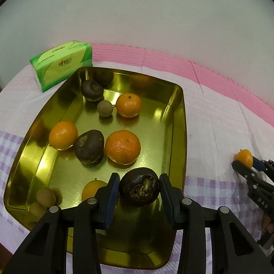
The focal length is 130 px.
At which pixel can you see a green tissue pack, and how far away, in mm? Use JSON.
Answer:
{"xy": [62, 64], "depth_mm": 203}

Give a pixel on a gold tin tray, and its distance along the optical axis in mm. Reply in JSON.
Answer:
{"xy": [177, 135], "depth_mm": 168}

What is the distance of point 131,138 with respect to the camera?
14.4cm

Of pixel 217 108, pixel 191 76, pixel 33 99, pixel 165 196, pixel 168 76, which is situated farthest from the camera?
pixel 191 76

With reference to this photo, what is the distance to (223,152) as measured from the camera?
0.193 metres

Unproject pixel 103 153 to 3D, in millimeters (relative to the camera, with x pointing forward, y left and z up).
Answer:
(161, 43, -20)

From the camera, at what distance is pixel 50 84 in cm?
21.1

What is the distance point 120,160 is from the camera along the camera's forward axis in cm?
14.1

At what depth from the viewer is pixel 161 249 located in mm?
91

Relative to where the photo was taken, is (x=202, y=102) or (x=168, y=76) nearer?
(x=202, y=102)

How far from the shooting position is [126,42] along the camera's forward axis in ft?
1.166

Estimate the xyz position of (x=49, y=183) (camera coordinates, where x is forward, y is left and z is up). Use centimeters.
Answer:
(13.0, 11.2, -5.8)

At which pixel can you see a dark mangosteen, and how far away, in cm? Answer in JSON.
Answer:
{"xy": [140, 187], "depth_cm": 10.1}

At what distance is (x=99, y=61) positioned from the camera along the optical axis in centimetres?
28.8

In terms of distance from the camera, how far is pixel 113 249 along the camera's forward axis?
0.337 ft

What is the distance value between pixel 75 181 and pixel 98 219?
0.093 meters

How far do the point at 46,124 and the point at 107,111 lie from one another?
0.090 m

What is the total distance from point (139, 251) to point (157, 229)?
3.6 centimetres

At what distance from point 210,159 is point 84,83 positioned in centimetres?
23.5

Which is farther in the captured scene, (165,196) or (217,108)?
(217,108)
